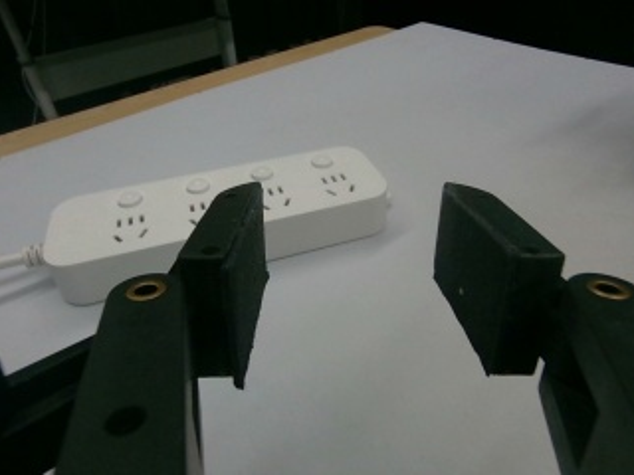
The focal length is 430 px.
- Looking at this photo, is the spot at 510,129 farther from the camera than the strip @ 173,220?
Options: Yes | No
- Yes
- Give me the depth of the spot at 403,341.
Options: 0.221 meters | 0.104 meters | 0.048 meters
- 0.221 meters
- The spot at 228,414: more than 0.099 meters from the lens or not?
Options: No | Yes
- Yes
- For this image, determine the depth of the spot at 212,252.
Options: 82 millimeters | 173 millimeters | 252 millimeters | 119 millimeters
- 82 millimeters
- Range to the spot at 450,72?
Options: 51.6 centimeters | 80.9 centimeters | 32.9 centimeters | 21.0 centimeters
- 51.6 centimeters
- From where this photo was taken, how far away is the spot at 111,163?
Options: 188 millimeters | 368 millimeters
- 368 millimeters
